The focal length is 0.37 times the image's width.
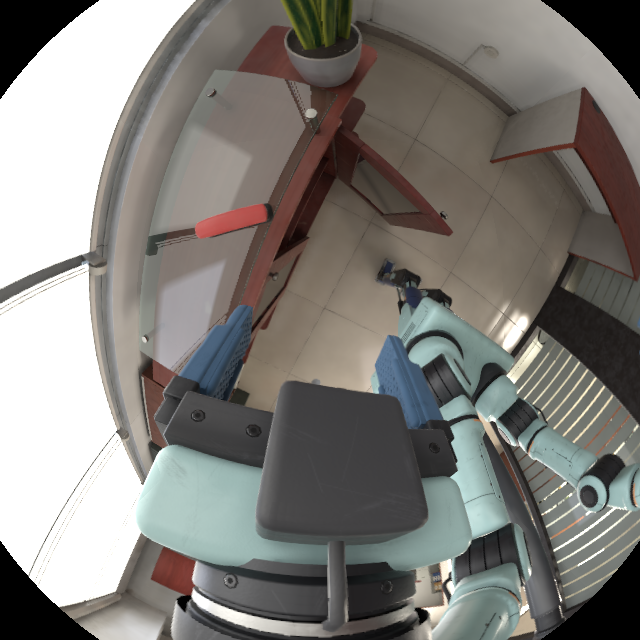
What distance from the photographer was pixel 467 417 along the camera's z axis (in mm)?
286

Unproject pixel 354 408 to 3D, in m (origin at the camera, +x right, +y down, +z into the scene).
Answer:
(0.008, 0.020, 0.050)

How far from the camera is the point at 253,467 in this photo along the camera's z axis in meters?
0.053

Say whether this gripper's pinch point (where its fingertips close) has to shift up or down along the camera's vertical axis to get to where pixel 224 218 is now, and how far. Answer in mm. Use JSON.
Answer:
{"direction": "up", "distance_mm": 190}

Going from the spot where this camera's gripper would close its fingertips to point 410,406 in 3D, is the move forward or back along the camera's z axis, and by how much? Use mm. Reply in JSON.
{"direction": "back", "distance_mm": 59}

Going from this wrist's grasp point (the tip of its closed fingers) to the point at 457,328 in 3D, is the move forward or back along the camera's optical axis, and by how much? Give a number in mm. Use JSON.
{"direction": "forward", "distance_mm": 353}

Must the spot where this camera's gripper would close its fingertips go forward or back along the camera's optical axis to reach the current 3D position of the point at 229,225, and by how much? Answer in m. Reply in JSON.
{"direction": "forward", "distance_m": 0.208}

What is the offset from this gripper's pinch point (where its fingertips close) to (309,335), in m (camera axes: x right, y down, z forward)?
(-0.070, 0.093, 1.425)

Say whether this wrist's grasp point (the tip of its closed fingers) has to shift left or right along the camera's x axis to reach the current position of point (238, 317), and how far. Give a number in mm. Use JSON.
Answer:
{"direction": "left", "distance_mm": 46}

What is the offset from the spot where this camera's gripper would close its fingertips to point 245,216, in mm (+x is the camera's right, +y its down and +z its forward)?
(-127, -191, 205)

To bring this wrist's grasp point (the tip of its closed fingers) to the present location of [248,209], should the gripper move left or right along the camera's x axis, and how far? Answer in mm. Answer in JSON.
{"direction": "left", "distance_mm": 122}

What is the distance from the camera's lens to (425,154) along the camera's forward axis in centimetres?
102.4

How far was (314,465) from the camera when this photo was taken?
0.118 ft

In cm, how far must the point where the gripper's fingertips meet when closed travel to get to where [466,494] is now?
27.4

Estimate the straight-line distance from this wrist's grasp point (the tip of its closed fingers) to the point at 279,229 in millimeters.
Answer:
423

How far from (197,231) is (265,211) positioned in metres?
0.134

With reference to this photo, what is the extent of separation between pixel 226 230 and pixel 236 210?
0.040 m

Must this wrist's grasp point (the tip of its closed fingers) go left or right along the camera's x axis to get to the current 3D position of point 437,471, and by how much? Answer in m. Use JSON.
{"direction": "right", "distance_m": 0.039}

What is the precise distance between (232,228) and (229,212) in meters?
0.030

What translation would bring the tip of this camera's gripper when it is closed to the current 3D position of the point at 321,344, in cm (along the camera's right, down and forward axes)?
(1.2, 15.6, 144.4)
